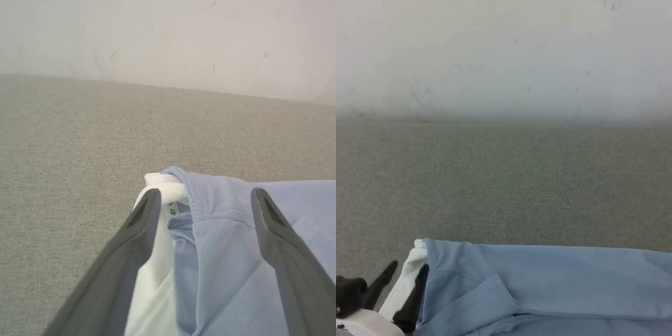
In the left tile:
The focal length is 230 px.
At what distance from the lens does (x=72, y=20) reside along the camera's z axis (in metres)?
0.484

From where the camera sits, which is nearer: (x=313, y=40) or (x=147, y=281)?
(x=147, y=281)

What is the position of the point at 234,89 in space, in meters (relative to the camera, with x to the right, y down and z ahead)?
(0.177, -0.216, 0.602)

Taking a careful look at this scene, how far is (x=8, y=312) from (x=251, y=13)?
600 mm

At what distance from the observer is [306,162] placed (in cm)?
27.6

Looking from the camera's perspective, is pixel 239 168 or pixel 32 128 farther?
pixel 32 128

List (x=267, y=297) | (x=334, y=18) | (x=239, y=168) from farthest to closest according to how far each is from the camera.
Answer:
1. (x=334, y=18)
2. (x=239, y=168)
3. (x=267, y=297)

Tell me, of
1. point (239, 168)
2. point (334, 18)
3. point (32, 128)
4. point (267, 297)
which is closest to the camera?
point (267, 297)

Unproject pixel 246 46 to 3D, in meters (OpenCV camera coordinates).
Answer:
(0.186, -0.294, 0.521)

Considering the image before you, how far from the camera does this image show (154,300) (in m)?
0.161

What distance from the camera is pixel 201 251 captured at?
15.9 cm

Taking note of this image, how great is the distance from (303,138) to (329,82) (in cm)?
44.3

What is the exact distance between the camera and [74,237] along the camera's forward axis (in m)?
0.200

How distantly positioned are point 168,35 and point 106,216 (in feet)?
1.462

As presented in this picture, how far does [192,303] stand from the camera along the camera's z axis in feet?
0.520

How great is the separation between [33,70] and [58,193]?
45.6 cm

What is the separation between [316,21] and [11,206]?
66.2 centimetres

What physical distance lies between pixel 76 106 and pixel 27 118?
2.32 inches

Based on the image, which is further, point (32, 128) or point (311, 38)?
point (311, 38)

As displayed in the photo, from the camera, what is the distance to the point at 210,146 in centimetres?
28.6

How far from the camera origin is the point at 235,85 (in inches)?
23.46

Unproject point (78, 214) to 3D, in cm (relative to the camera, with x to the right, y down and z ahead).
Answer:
(-7.4, 4.0, 21.3)

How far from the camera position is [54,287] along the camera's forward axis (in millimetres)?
177
